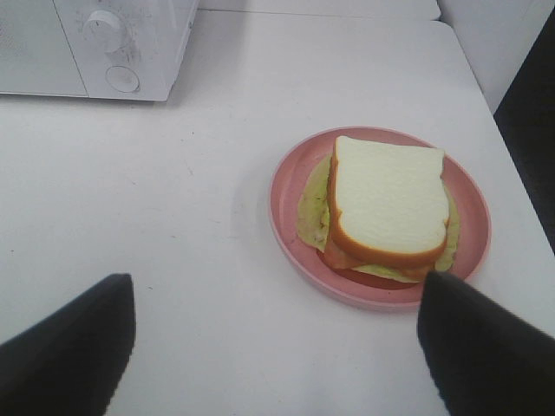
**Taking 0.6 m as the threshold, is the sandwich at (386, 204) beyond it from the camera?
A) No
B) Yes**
A

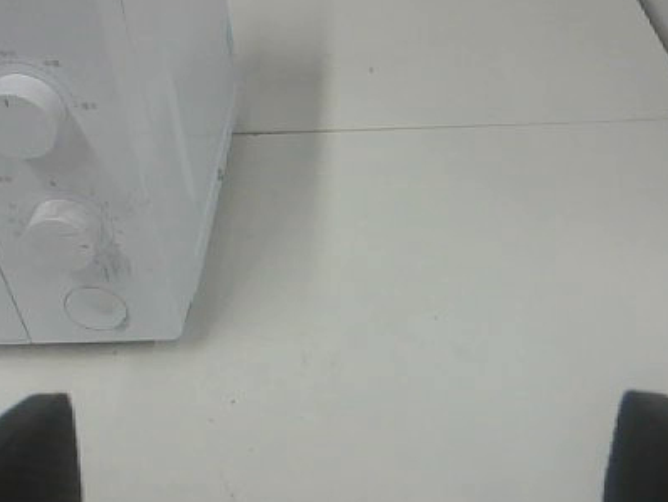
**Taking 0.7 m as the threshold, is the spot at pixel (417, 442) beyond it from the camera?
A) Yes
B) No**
B

